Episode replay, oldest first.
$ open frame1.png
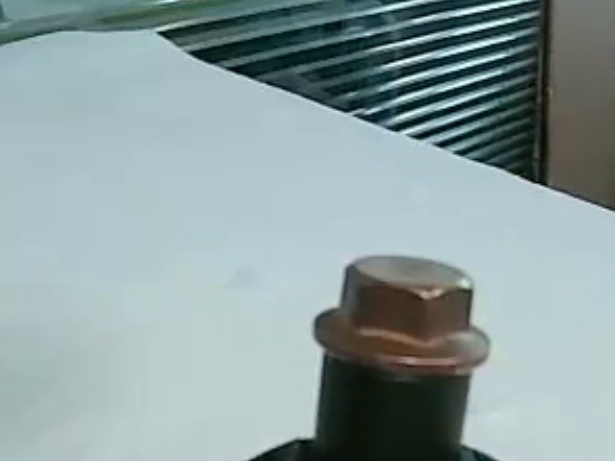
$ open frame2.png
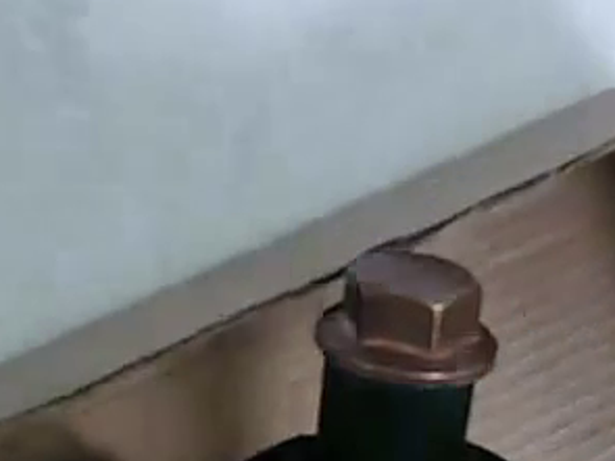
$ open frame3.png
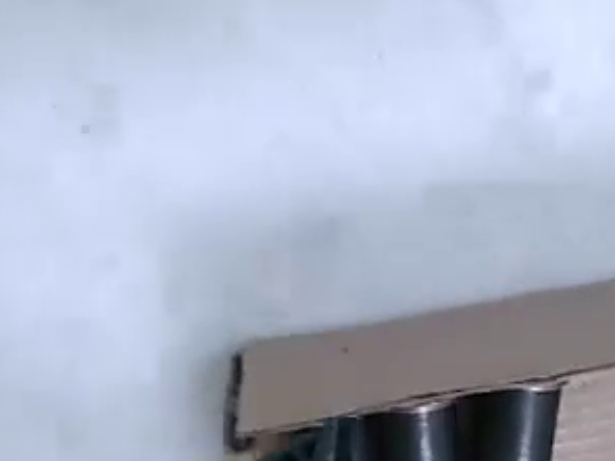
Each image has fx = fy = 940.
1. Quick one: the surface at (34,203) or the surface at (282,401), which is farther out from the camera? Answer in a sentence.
Of the surface at (282,401) and the surface at (34,203), the one farther from the camera is the surface at (34,203).
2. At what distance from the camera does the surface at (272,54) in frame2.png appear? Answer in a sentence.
The surface at (272,54) in frame2.png lies at roughly 0.164 meters from the camera.
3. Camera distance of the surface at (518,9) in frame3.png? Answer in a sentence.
The estimated depth of the surface at (518,9) in frame3.png from the camera is 0.194 meters.
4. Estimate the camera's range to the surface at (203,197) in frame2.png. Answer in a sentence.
The scene depth at the surface at (203,197) in frame2.png is 0.166 meters.
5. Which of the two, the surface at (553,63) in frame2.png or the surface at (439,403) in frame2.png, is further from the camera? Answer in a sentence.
For the surface at (553,63) in frame2.png versus the surface at (439,403) in frame2.png, the deeper object is the surface at (553,63) in frame2.png.
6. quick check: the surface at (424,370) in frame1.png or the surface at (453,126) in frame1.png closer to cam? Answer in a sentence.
For the surface at (424,370) in frame1.png versus the surface at (453,126) in frame1.png, closer to the camera is the surface at (424,370) in frame1.png.
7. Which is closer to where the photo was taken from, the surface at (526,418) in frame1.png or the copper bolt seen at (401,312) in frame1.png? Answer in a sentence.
In the comparison between the surface at (526,418) in frame1.png and the copper bolt seen at (401,312) in frame1.png, the closer to the camera is the copper bolt seen at (401,312) in frame1.png.
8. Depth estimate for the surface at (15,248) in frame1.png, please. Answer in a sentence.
The surface at (15,248) in frame1.png sits 0.482 meters from the camera.
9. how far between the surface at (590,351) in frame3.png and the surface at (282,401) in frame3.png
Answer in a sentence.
The 3D distance between the surface at (590,351) in frame3.png and the surface at (282,401) in frame3.png comes to 0.059 meters.
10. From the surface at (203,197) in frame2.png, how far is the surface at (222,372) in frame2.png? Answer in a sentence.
The Euclidean distance from the surface at (203,197) in frame2.png to the surface at (222,372) in frame2.png measures 0.034 meters.
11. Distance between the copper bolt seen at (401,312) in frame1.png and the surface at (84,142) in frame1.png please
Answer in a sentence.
The segment joining the copper bolt seen at (401,312) in frame1.png and the surface at (84,142) in frame1.png has a length of 0.523 meters.
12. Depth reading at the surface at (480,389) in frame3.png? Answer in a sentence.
The depth of the surface at (480,389) in frame3.png is 0.166 meters.
